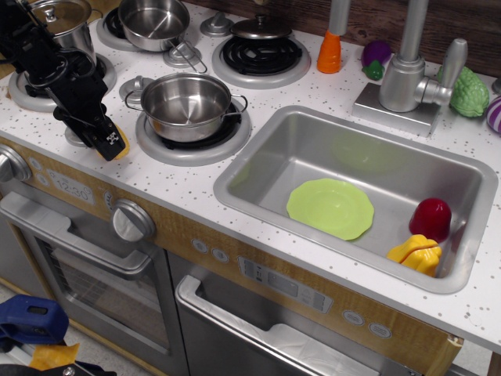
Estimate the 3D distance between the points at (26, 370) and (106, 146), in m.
0.26
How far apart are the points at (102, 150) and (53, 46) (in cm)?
10.7
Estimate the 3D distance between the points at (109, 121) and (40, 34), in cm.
9.7
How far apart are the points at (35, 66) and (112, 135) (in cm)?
9.0
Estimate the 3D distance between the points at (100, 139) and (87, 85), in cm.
5.4
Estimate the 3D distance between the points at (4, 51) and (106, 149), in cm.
12.5
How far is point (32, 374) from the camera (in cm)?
25.9
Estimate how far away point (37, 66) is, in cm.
42.5
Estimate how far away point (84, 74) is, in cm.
45.7
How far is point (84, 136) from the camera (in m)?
0.53
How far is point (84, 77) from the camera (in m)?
0.46
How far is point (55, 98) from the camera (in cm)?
45.8
